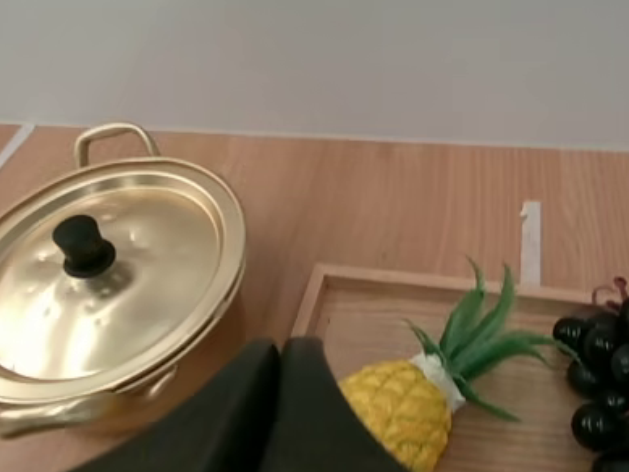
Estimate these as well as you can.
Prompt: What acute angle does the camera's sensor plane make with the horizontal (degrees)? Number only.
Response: 43

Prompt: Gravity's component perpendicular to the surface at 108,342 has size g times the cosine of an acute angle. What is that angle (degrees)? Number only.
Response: 5

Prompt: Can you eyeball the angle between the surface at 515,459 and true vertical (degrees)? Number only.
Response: 90

